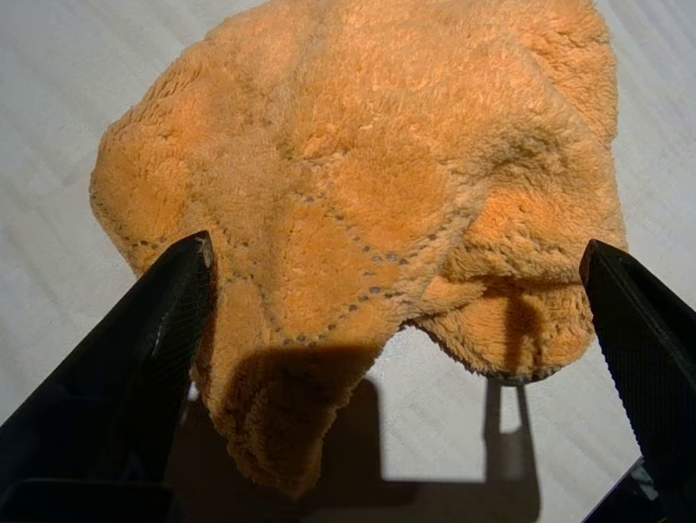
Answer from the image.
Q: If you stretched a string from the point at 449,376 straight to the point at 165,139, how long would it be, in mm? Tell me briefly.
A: Straight line: 120 millimeters.
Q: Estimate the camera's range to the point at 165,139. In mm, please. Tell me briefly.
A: Roughly 149 millimeters.
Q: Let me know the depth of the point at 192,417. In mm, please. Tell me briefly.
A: Somewhere near 165 millimeters.
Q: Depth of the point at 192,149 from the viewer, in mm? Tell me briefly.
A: 149 millimeters from the camera.
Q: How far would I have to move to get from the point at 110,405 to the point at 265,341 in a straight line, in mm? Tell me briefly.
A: I'd say 54 millimeters.
